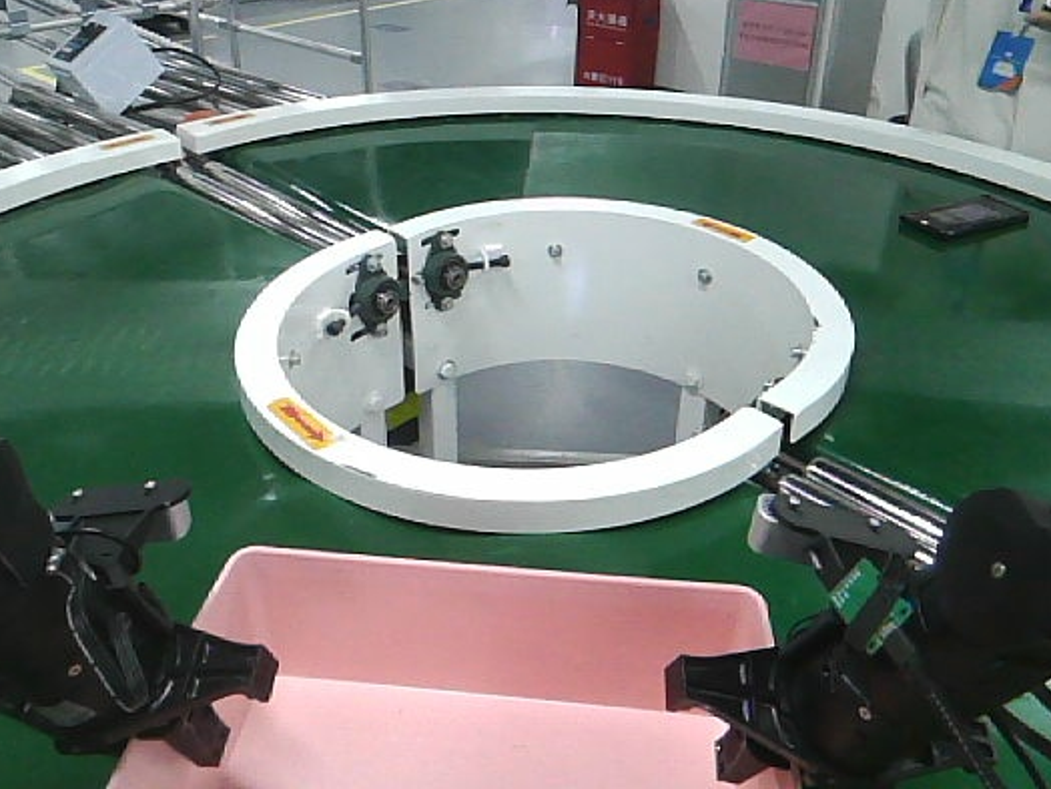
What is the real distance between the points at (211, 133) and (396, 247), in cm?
55.0
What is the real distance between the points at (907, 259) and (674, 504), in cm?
61.8
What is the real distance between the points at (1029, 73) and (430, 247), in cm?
93.4
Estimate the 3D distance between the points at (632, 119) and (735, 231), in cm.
59.5
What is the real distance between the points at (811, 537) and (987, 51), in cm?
123.7
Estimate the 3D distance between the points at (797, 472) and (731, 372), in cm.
36.9
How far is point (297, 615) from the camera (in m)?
0.631
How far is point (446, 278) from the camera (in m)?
1.229
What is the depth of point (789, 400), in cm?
87.8
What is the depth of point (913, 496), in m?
0.841
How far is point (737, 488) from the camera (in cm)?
81.7
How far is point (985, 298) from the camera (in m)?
1.156
